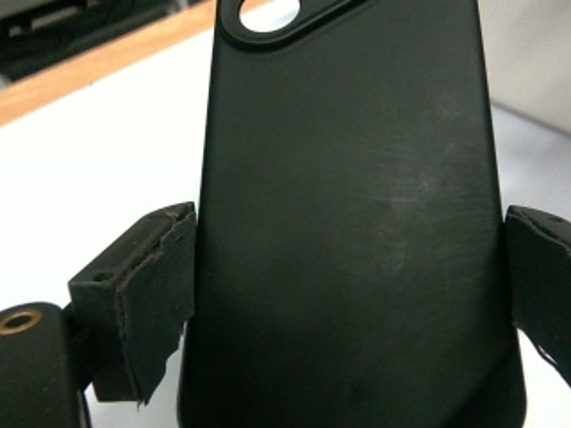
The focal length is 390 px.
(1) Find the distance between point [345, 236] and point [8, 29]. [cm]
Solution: 228.0 cm
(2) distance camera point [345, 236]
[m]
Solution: 0.085 m
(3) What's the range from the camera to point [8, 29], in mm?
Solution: 1807 mm
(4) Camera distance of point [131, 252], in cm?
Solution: 7.3 cm
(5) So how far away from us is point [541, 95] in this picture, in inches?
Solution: 9.4 in
